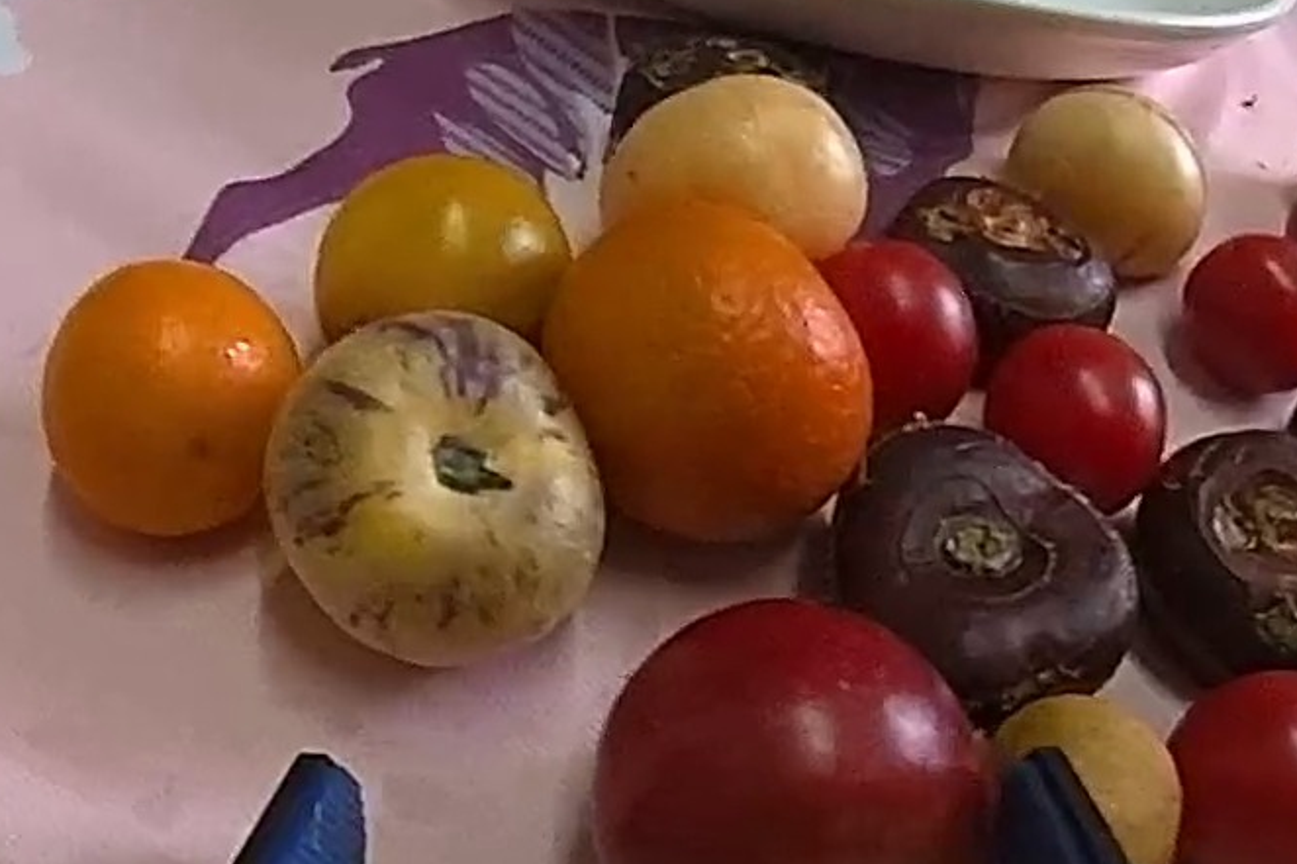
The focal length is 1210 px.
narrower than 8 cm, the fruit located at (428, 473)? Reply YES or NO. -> YES.
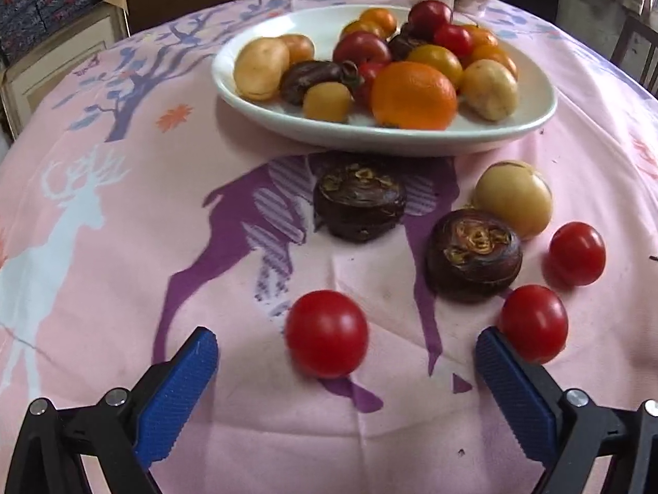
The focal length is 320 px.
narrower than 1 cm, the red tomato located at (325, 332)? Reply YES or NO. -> NO.
